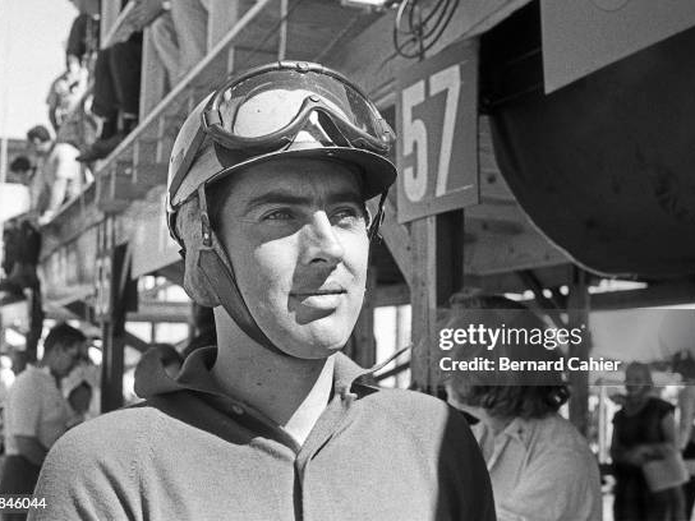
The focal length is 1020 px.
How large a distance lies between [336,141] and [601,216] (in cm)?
221

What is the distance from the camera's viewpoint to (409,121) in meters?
3.55

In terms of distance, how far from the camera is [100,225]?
26.3ft

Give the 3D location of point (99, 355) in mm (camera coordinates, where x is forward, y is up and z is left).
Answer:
(8685, -807, 2107)

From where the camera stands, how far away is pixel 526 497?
2872mm

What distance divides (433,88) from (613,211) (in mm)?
738

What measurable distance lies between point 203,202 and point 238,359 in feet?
0.79

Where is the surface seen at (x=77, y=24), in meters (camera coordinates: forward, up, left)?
(9.11, 2.10, 2.40)

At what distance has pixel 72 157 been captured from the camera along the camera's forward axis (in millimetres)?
9516

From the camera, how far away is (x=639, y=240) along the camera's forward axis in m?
3.46

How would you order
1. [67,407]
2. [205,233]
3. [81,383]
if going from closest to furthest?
[205,233]
[67,407]
[81,383]

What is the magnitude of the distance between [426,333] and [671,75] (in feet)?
4.28

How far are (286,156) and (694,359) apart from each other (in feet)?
6.61

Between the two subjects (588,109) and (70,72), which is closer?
(588,109)

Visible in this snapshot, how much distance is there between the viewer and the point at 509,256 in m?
7.09

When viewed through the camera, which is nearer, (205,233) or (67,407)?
(205,233)

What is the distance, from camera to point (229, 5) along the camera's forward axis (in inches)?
202

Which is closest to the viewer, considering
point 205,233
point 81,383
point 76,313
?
point 205,233

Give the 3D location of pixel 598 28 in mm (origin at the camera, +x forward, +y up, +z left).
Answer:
(2637, 599, -648)

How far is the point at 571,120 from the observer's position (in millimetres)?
3472

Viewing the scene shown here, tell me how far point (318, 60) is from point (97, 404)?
344 cm

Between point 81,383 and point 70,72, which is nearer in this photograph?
point 81,383

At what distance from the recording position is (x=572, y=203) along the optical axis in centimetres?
357
